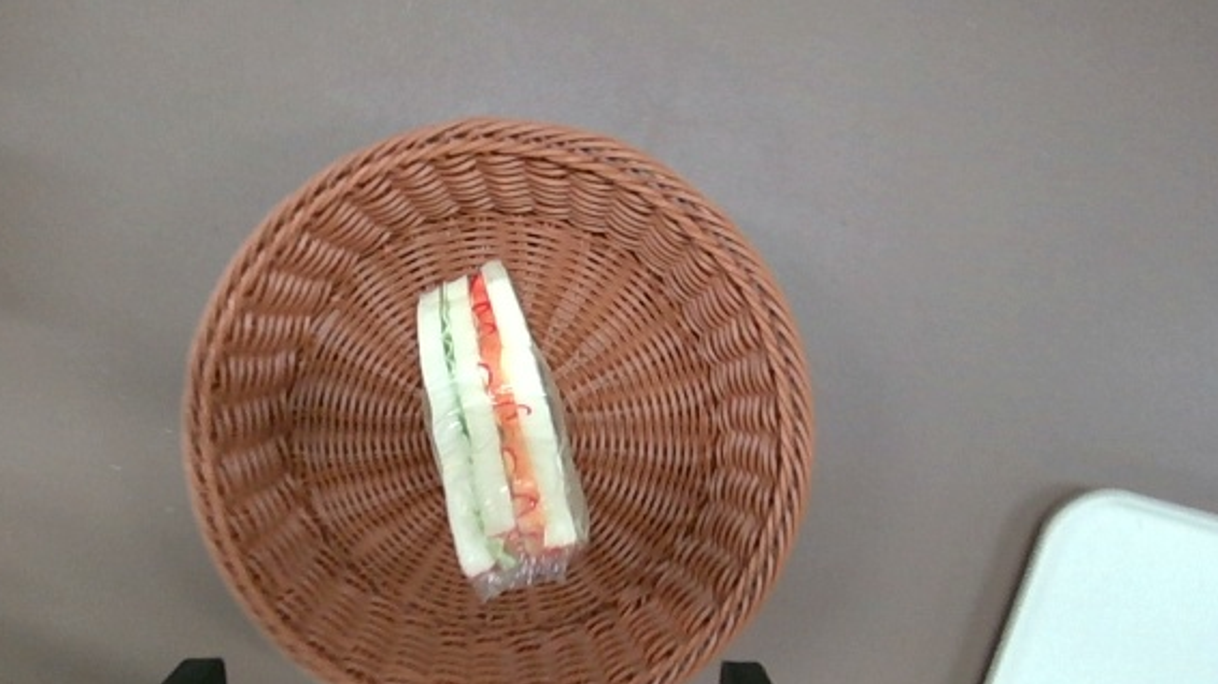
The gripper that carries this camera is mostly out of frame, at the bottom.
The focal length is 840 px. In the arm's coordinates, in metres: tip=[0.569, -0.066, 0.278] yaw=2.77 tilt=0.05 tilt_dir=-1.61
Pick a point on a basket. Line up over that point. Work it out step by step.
Basket: at (661, 325)
Going straight down, the gripper lands at: (514, 494)
Offset right in the image ≈ 0.069 m
Offset up in the image ≈ 0.062 m
Image right, in the arm's axes = (cos(yaw), sin(yaw)) = (cos(2.77), sin(2.77)) = (-0.932, 0.363)
Image up, in the arm's axes = (-sin(yaw), cos(yaw)) = (-0.363, -0.932)
Move = offset right × image right + offset up × image up = 0.069 × (-0.932, 0.363) + 0.062 × (-0.363, -0.932) = (-0.087, -0.033) m
New position = tip + move = (0.569, -0.066) + (-0.087, -0.033) = (0.482, -0.099) m
Length of the move = √((-0.087)² + (-0.033)²) = 0.093 m
Lined up to begin with (within 0.02 m)? 0.093 ≥ 0.02, so no
